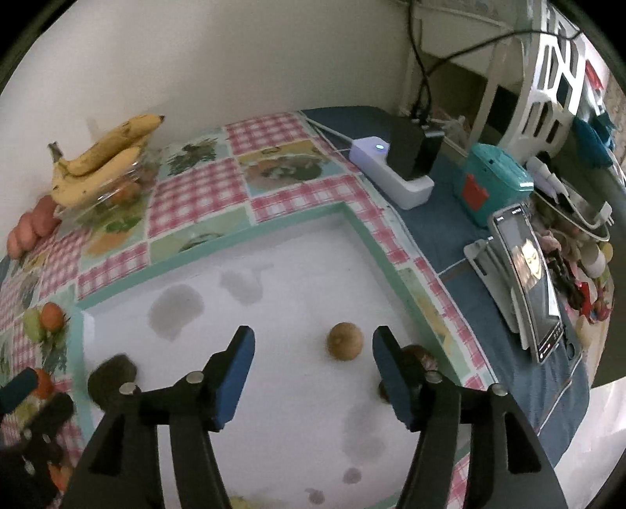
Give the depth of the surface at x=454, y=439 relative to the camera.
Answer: I'd estimate 4.4 cm.
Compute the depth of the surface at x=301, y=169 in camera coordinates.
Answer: About 27.5 cm from the camera.
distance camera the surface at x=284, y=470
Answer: Close to 12.4 cm.
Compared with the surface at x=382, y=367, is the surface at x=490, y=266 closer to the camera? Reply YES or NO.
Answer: NO
